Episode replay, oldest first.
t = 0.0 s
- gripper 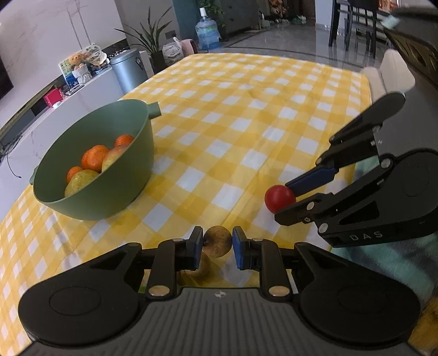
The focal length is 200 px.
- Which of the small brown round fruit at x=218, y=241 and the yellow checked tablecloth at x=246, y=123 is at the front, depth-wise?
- the small brown round fruit
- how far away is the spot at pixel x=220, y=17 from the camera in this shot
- 2070 millimeters
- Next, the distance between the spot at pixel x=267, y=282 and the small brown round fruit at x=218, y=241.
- 88 millimeters
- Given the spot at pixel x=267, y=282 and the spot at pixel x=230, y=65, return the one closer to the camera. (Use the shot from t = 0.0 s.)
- the spot at pixel x=267, y=282
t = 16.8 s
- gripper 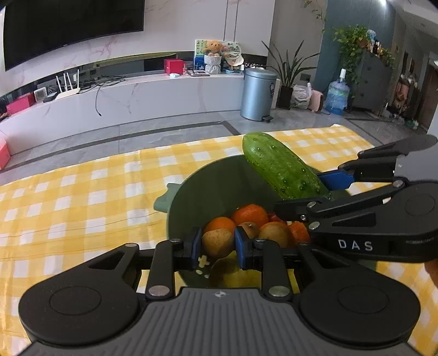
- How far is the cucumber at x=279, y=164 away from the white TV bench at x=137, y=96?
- 1436 millimeters
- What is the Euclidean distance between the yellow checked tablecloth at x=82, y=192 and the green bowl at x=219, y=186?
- 225 millimeters
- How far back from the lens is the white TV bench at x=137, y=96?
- 1291 millimeters
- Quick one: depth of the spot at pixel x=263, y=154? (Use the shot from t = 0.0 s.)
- 263 millimeters
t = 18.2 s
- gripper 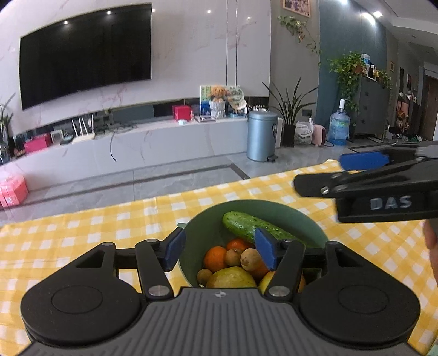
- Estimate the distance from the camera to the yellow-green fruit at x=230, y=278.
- 218 millimeters
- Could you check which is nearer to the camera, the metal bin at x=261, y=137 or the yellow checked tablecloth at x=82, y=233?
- the yellow checked tablecloth
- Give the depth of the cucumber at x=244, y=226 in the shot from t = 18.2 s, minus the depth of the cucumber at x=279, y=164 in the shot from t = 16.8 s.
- 119 millimeters
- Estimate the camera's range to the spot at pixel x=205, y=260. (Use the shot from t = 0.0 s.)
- 184 millimeters
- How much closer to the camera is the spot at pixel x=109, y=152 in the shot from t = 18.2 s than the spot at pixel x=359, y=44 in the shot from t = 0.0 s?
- 790 millimeters
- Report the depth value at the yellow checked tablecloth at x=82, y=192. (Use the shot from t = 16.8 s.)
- 274 millimeters
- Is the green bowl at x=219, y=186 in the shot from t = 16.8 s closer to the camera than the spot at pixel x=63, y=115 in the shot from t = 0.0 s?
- yes
